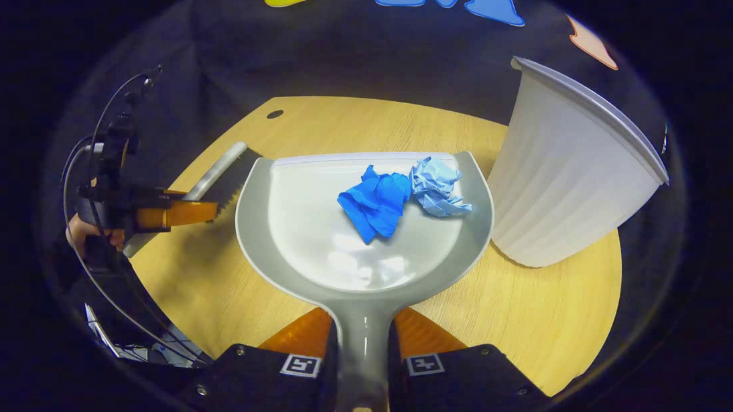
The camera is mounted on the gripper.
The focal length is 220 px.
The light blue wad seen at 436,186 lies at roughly 17.5 centimeters from the camera.
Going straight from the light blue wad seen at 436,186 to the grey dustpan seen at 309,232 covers 11.5 centimeters.
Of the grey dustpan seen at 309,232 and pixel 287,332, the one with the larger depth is the grey dustpan seen at 309,232.
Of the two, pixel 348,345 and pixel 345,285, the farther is pixel 345,285.
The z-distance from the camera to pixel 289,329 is 9.5 centimeters.
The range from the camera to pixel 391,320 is 11.2 centimeters.
